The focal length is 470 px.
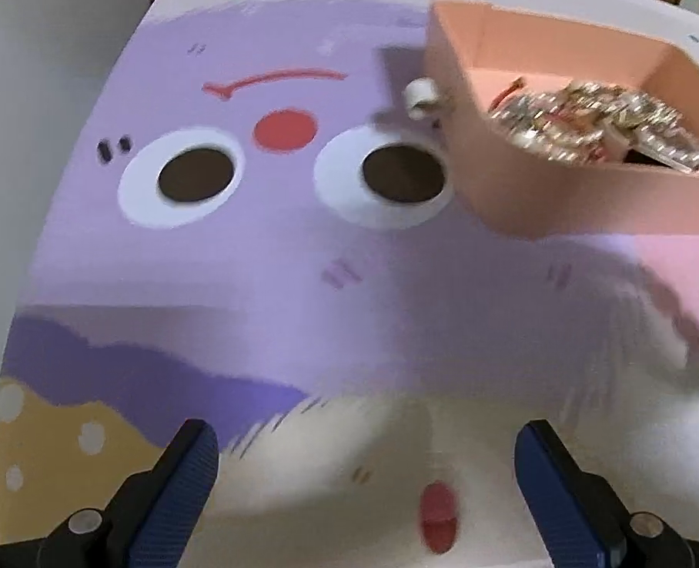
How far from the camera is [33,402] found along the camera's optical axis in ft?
0.536

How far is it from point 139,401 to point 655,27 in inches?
19.49

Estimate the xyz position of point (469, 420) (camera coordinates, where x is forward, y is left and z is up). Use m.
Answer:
(0.162, -0.043, -0.049)

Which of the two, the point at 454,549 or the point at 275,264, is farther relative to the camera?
the point at 275,264

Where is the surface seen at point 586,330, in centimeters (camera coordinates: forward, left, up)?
(17.9, -9.8, -1.9)

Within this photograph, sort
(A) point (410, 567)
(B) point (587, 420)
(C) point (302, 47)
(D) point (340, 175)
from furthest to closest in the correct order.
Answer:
1. (C) point (302, 47)
2. (D) point (340, 175)
3. (B) point (587, 420)
4. (A) point (410, 567)

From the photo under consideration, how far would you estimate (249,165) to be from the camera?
224mm

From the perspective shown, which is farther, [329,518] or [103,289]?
[103,289]

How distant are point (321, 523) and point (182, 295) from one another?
0.106m

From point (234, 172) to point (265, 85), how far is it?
71 mm

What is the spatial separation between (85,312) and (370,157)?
151 mm

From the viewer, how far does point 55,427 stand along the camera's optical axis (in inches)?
6.23

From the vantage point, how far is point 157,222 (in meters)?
0.207

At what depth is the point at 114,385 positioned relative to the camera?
0.551ft

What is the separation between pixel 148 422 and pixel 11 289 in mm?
812

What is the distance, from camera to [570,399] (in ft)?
0.542

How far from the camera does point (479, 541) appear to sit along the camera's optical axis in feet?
0.461

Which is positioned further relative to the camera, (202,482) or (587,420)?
(587,420)

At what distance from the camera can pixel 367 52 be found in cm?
27.3

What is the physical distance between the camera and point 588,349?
17.5 cm

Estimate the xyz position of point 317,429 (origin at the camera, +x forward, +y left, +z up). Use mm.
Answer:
(161, 11, -51)

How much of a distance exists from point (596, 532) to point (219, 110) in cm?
25.6

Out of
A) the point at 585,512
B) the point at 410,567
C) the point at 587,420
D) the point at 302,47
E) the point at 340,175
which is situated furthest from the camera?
the point at 302,47
